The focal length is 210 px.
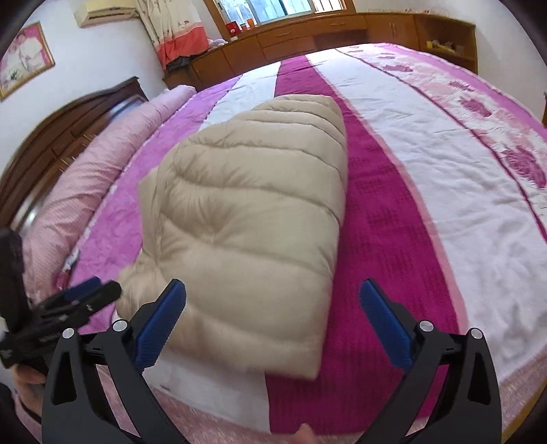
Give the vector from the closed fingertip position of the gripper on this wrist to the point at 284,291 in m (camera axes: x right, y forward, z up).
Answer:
(0.006, -0.011, -0.003)

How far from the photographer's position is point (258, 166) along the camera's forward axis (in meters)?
0.163

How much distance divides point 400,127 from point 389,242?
9.56 inches

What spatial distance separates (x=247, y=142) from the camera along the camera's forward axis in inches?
7.21

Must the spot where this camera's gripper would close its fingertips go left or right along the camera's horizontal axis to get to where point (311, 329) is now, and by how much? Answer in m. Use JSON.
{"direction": "right", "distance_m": 0.022}

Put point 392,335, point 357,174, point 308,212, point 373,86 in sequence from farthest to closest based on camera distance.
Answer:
1. point 373,86
2. point 357,174
3. point 308,212
4. point 392,335

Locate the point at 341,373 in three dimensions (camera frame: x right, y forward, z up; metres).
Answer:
(0.060, 0.140, -0.129)

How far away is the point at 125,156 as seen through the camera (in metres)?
0.786

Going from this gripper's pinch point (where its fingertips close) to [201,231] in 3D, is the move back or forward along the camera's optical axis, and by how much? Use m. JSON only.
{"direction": "forward", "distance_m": 0.035}

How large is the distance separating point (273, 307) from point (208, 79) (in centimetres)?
244.9

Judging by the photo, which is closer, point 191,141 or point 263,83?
point 191,141

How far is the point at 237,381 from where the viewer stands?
0.166 metres

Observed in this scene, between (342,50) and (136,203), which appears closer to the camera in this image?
(136,203)

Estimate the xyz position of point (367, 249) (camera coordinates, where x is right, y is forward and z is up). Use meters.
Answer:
(0.102, 0.208, -0.028)

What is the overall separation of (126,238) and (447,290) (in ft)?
1.896

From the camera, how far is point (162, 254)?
0.174 m

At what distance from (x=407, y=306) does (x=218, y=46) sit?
250.1 cm

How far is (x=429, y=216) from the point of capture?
0.196 metres

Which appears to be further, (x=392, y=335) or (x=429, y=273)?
(x=429, y=273)

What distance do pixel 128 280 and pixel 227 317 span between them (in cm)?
14.4

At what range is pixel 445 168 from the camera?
0.219 metres

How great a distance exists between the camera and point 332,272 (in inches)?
5.48

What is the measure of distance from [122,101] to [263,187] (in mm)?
1927

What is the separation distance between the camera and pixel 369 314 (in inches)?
3.71

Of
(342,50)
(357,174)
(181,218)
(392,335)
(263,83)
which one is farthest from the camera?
(342,50)

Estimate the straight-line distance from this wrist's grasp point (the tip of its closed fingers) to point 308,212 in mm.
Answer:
52

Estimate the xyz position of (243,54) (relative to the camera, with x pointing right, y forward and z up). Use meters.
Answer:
(-0.294, 1.623, 1.712)
